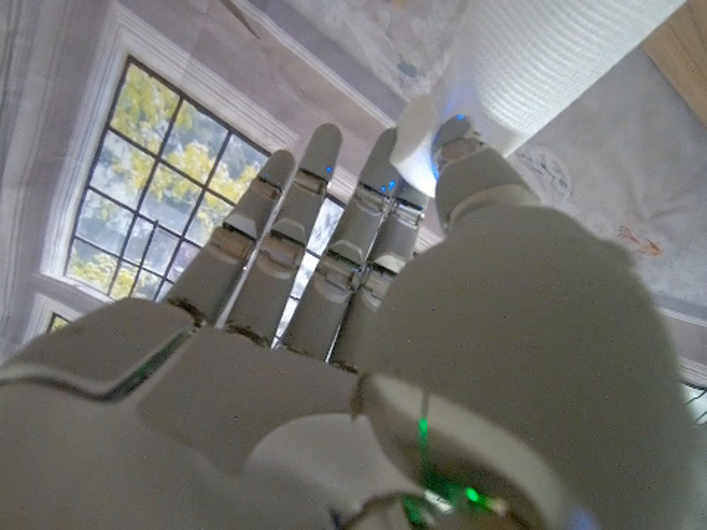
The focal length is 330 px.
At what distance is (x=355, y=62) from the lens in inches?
13.41

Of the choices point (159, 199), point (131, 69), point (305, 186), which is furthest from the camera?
point (159, 199)

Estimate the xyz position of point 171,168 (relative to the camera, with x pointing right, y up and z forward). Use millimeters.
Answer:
(-200, 98, 341)

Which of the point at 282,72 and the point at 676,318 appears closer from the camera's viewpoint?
the point at 282,72

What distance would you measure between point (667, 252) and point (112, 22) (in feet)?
2.52

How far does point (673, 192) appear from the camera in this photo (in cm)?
50.9

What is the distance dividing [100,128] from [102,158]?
28mm

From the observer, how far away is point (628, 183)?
1.576ft

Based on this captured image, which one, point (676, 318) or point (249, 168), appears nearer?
point (249, 168)

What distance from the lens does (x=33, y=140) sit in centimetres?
31.0

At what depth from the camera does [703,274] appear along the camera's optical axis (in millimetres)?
584

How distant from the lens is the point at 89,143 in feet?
1.05

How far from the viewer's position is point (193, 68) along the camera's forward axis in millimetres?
311

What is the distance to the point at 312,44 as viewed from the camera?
0.33m

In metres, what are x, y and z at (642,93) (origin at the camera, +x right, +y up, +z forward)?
(0.333, 0.184, 0.432)

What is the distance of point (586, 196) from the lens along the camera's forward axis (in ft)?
1.54

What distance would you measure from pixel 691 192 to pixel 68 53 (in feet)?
2.54

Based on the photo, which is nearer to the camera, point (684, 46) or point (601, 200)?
point (684, 46)

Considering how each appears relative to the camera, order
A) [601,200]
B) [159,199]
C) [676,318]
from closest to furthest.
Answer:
[159,199] → [601,200] → [676,318]

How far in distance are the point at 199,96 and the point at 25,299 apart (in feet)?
1.17

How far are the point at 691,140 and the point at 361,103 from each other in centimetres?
43.6

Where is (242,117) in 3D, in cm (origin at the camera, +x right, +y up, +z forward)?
(-11.7, 14.3, 33.5)

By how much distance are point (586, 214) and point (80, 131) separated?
2.030 ft
